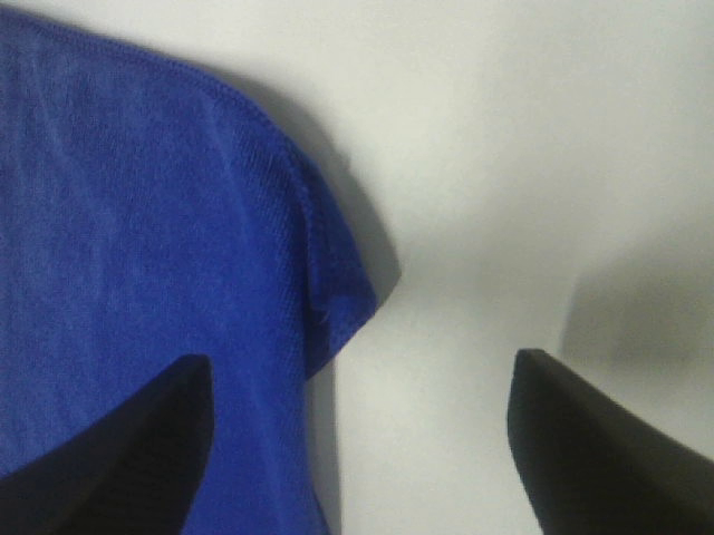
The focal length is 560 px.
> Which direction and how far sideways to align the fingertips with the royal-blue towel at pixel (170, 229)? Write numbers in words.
Sixty-two millimetres to the left
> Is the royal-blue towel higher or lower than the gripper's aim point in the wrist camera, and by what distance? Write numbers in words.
Ten millimetres up
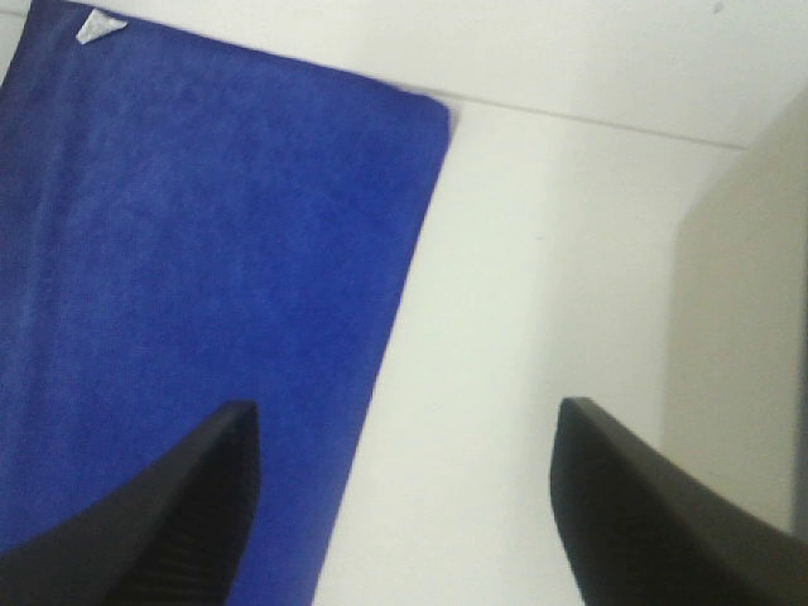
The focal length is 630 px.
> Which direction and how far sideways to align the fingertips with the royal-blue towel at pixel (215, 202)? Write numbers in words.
One hundred sixteen millimetres to the left
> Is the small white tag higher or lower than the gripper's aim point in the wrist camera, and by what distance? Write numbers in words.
Eighty-one millimetres up
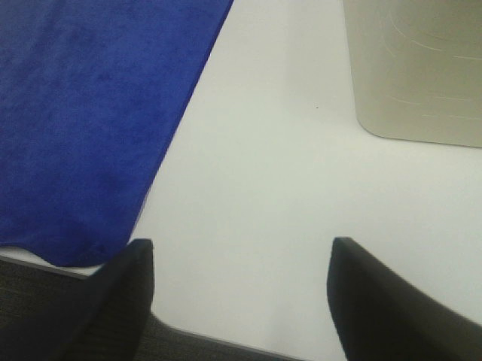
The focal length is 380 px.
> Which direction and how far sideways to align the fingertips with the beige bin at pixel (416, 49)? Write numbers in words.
One hundred forty-six millimetres to the right
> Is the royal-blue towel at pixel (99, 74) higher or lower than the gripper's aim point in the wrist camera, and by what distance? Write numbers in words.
Sixteen millimetres up
